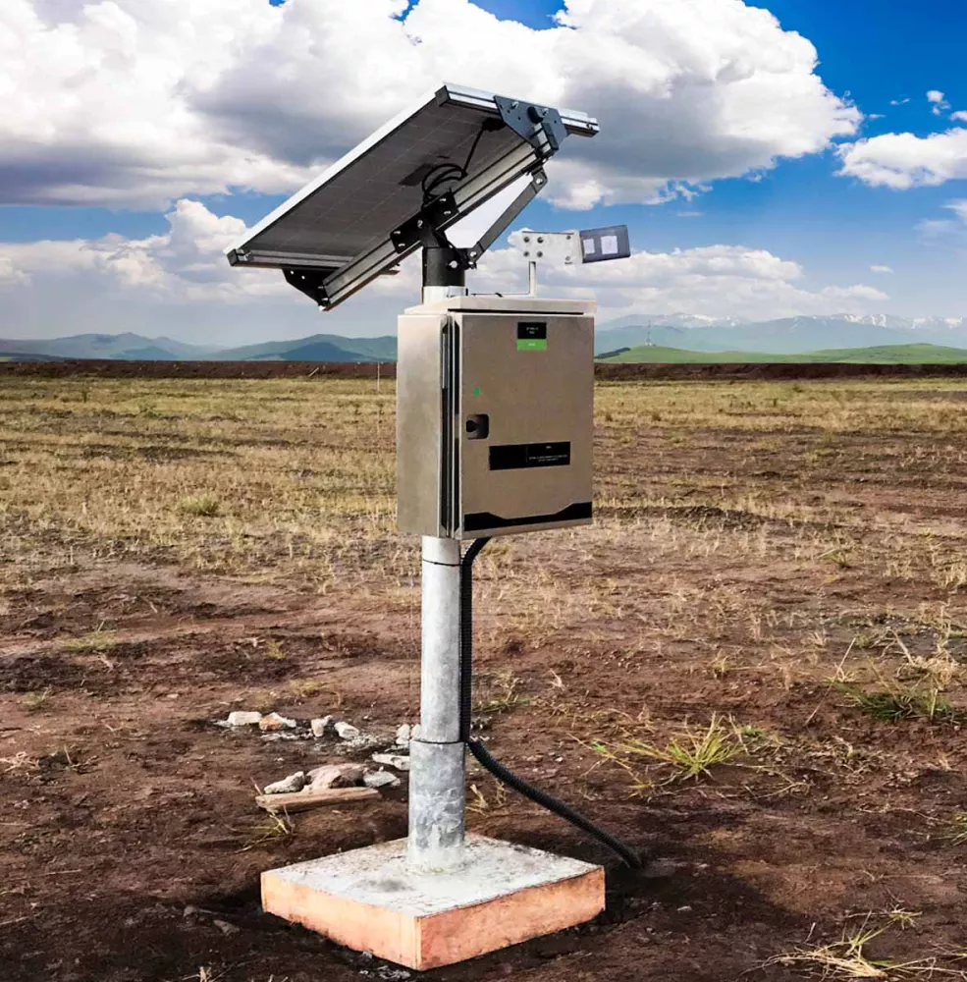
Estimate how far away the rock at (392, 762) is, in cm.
636.7
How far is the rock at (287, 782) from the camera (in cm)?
591.0
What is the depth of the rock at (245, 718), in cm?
709.8
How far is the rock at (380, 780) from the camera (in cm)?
607.0
